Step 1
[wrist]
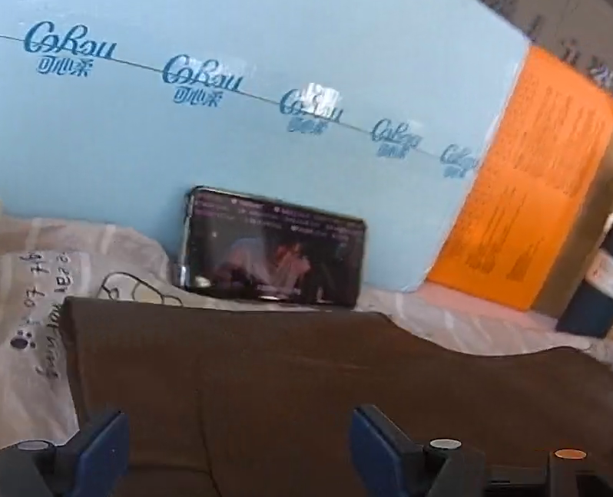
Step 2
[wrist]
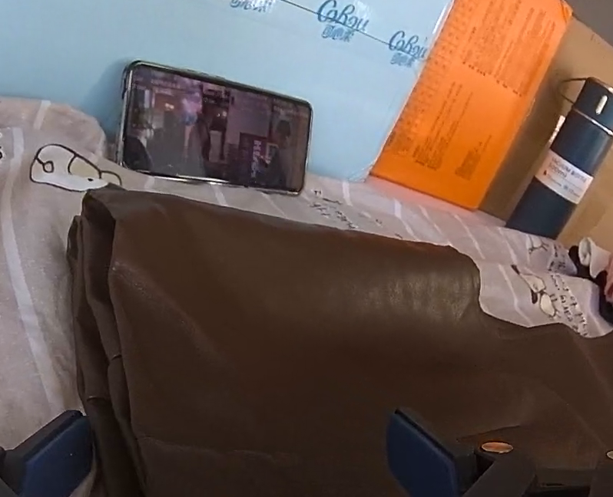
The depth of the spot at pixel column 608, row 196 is 708 mm.
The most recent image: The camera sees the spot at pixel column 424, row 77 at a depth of 540 mm.
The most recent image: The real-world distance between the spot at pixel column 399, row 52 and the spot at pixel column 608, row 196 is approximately 432 mm.
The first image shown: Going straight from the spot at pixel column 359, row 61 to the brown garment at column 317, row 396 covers 226 mm.
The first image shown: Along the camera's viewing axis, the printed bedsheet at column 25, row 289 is 263 mm out.
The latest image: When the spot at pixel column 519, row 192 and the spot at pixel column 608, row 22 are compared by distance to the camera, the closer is the spot at pixel column 519, row 192.
